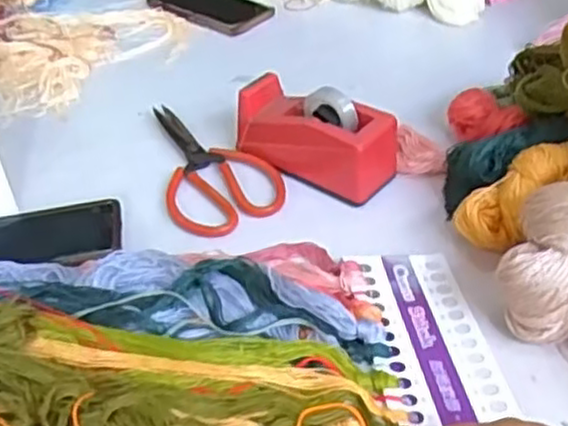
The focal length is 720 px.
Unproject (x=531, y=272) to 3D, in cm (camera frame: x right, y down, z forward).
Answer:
(16.1, 3.9, 46.2)

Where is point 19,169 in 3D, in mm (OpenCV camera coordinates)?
(-252, -42, 706)

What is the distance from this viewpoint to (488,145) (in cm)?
57.2

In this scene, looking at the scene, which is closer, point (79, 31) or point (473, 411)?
point (473, 411)

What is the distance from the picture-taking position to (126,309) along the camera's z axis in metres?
0.494

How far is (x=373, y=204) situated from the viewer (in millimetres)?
630

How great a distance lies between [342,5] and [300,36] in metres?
0.096

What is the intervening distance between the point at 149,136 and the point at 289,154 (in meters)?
0.159

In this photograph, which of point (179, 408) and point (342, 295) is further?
point (342, 295)

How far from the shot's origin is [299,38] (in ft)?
2.862

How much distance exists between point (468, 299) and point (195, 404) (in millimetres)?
220

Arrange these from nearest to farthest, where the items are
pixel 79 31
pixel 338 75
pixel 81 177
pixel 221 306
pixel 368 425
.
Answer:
pixel 368 425, pixel 221 306, pixel 81 177, pixel 338 75, pixel 79 31

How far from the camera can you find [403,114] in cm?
74.0

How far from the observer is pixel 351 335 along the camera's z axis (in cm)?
50.2

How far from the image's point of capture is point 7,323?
457mm

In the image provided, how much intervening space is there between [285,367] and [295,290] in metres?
0.058

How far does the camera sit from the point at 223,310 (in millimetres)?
504

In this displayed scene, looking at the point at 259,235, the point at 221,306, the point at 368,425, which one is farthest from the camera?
the point at 259,235

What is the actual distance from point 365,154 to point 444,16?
37.4cm

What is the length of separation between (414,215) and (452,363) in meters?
0.158

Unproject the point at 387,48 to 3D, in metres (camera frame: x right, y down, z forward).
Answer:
(0.123, -0.195, 0.850)

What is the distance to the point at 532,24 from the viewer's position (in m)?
0.867

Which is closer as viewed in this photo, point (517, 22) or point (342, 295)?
point (342, 295)
